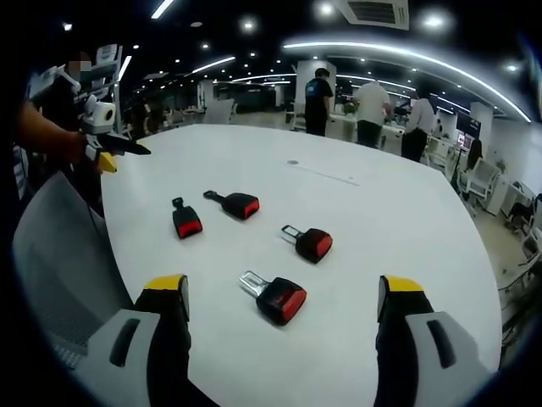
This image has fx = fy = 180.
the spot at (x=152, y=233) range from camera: 300 millimeters.
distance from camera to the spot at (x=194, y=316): 174 millimeters.
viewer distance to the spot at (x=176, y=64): 4164 millimeters.
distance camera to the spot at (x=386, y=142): 2494 millimeters.
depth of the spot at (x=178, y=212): 320 millimeters.
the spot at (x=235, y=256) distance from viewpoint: 271 millimeters.
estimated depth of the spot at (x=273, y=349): 147 millimeters.
